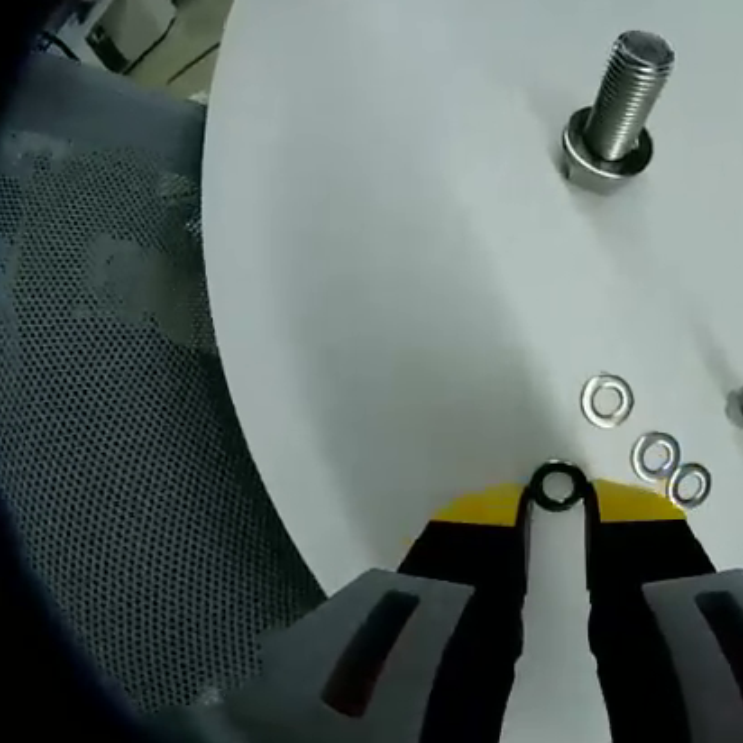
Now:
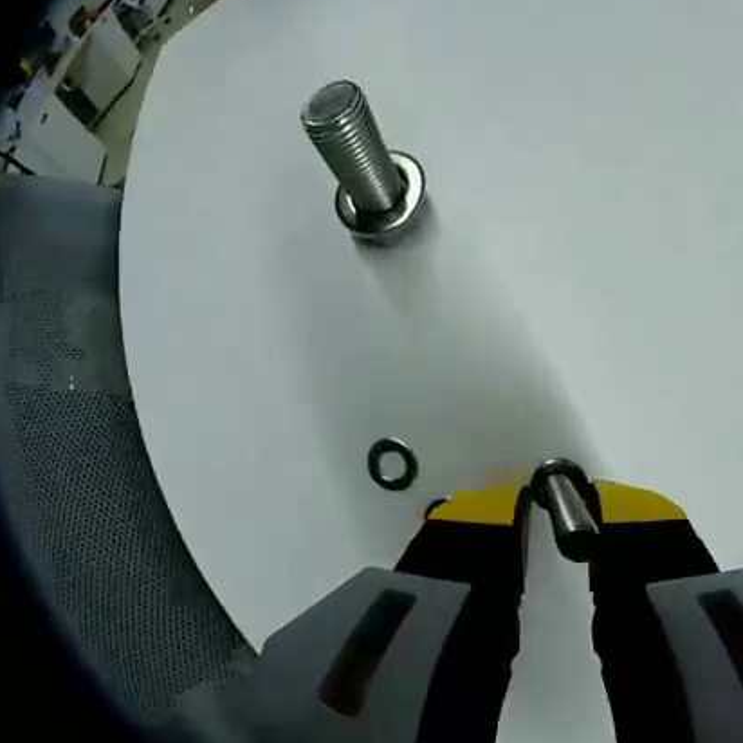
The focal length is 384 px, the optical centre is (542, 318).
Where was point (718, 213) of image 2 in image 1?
out of view
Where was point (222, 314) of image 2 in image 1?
[389, 235]
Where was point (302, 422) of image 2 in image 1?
[502, 356]
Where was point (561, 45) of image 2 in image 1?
[711, 53]
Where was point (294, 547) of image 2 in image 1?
hidden
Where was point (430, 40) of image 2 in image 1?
[598, 19]
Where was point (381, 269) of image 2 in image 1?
[596, 213]
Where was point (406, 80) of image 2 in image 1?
[587, 49]
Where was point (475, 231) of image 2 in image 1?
[676, 196]
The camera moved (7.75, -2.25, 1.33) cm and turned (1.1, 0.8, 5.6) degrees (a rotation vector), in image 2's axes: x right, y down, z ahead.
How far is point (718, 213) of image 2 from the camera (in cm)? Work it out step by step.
Match in image 1: out of view, so can't triangulate
Depth by eye ≈ 15.7 cm
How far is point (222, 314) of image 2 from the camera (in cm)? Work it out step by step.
Match in image 1: (389, 235)
Lens distortion: too large to triangulate
Depth by eye ≈ 12.6 cm
